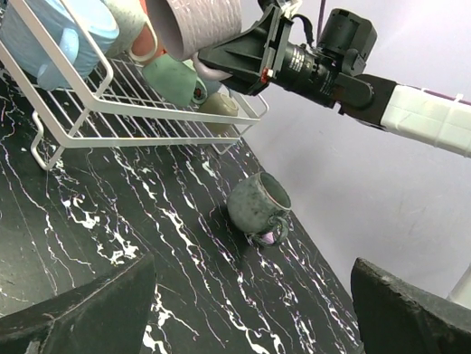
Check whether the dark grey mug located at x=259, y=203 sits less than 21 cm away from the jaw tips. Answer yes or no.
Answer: no
